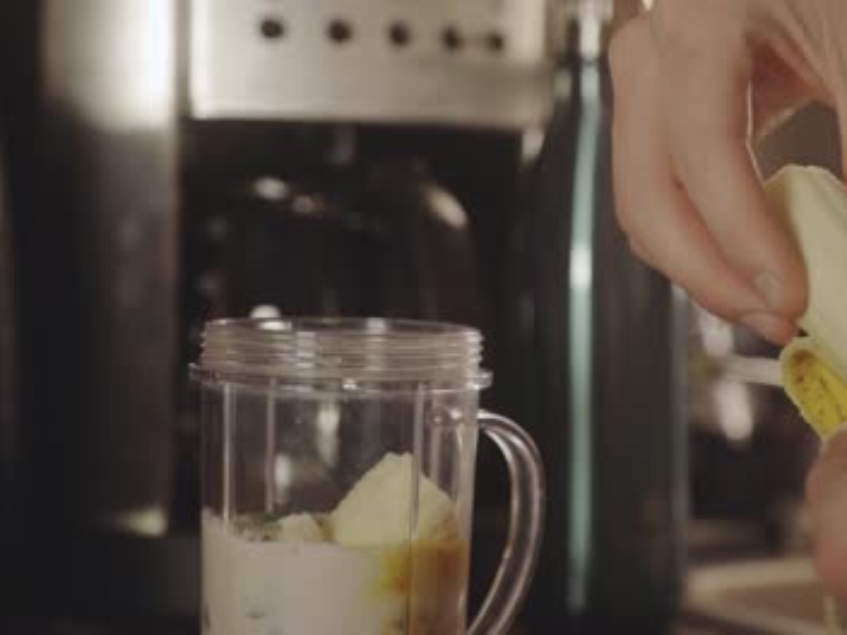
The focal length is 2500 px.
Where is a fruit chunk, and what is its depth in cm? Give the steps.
Location: (393, 506)
Edge pixels: (330, 518), (448, 499)
Span in pixels = √((448 − 330)² + (518 − 499)²) = 120 px
Actual span ≈ 3.6 cm
Distance from the camera = focal length × actual span ÷ span in pixels = 2500 × 3.6 ÷ 120 = 75.0 cm
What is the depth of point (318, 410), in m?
0.767
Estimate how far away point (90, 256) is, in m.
0.928
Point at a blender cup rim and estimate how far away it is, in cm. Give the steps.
Location: (342, 354)
Edge pixels: (203, 349), (480, 359)
Span in pixels = √((480 − 203)² + (359 − 349)²) = 277 px
Actual span ≈ 8.3 cm
Distance from the camera = focal length × actual span ÷ span in pixels = 2500 × 8.3 ÷ 277 = 74.9 cm
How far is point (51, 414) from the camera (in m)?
0.934
